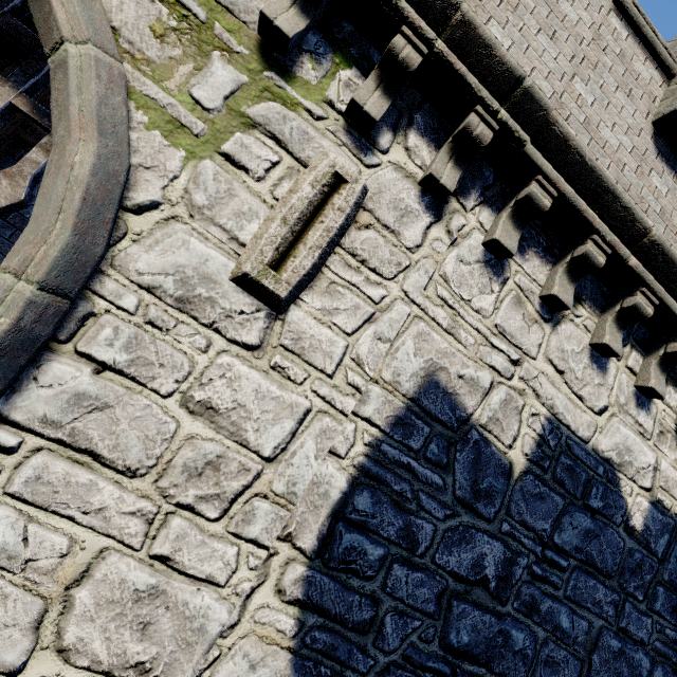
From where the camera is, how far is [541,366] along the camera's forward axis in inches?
158

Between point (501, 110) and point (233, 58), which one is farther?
point (501, 110)

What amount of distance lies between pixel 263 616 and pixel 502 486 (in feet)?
8.84

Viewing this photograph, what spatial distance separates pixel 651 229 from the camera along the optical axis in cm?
397

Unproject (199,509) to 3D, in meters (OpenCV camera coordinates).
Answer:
(-1.11, 1.36, 2.69)

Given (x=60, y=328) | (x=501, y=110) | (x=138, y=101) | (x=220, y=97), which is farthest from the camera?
(x=501, y=110)

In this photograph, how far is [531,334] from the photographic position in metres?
4.00

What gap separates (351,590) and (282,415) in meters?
1.76

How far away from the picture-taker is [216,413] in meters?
2.77

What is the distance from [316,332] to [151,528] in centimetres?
200

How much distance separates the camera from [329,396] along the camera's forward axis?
10.2ft

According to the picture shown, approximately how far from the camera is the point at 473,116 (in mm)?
3369

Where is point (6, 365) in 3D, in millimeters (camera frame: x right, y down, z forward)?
(-2189, 178, 2234)

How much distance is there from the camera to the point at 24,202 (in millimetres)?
2951

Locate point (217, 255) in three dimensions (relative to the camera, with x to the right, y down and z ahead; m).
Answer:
(-1.02, -0.70, 2.84)

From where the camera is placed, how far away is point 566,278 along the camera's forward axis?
4.06 metres

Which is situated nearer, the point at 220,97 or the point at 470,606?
the point at 220,97

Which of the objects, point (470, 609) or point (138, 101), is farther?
point (470, 609)

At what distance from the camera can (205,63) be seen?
9.50 ft

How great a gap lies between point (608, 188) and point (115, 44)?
4.93 metres

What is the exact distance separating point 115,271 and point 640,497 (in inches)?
258

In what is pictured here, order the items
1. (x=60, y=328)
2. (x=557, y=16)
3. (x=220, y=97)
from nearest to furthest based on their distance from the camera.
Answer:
(x=60, y=328) < (x=220, y=97) < (x=557, y=16)

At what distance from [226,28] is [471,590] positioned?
19.3 feet
